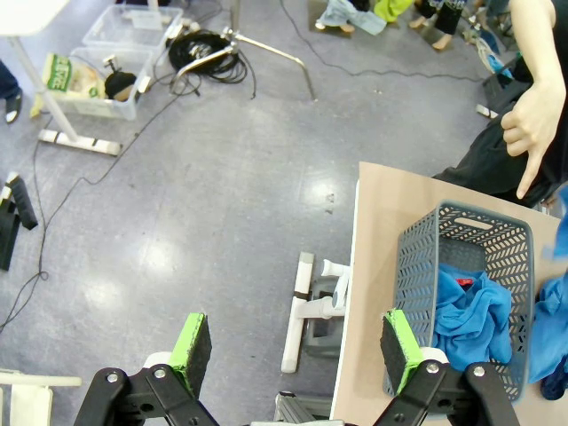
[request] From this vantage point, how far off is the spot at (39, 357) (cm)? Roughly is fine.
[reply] 103 centimetres
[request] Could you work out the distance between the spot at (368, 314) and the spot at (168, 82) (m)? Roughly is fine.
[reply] 1.55 metres
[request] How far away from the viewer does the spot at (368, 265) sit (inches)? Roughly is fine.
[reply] 20 inches
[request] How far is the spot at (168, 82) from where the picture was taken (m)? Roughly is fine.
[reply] 1.54 metres
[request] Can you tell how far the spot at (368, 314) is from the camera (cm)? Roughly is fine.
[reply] 47 centimetres
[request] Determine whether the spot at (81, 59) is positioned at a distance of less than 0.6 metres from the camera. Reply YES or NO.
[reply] NO
